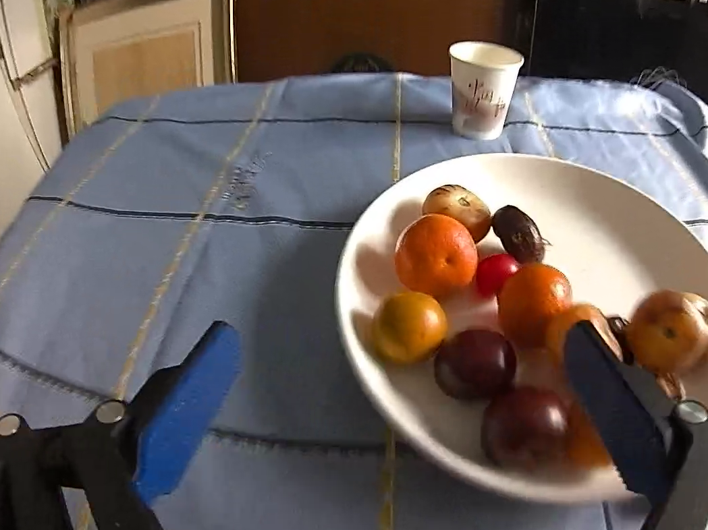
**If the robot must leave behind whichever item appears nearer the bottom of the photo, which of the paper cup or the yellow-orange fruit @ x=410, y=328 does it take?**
The paper cup

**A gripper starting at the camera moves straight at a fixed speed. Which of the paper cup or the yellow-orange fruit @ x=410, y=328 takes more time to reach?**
The paper cup

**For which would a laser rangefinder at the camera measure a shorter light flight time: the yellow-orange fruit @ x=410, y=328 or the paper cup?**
The yellow-orange fruit

